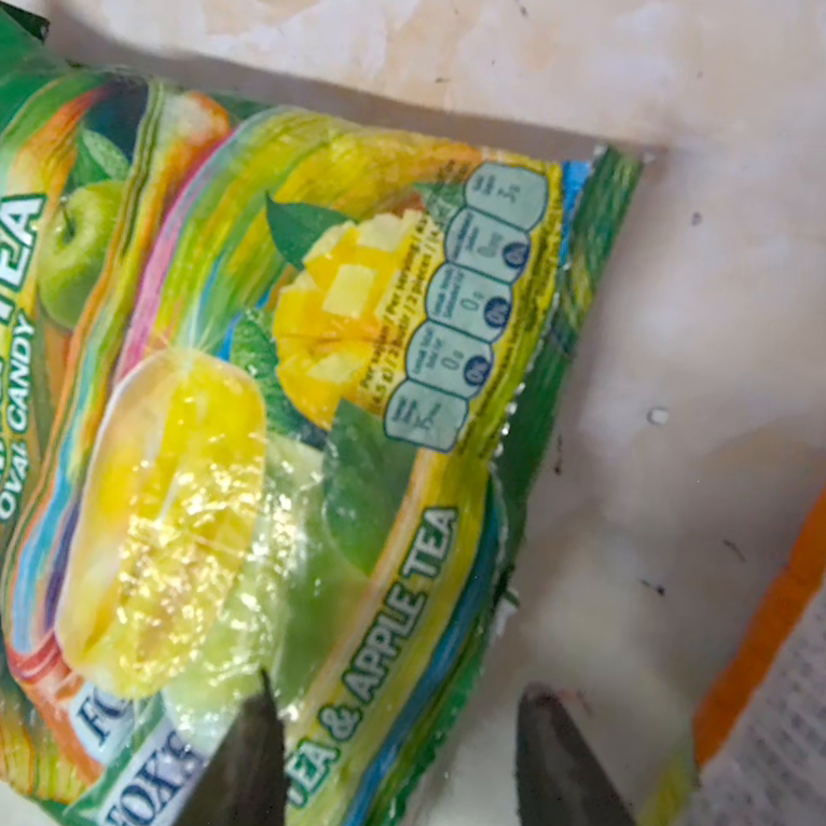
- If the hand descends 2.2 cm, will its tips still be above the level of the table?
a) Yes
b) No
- a
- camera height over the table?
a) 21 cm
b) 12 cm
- b
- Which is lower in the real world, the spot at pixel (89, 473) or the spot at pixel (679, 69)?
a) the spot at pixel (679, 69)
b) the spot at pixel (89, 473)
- a
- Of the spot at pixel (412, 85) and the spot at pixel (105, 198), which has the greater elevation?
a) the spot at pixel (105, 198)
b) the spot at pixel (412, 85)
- a
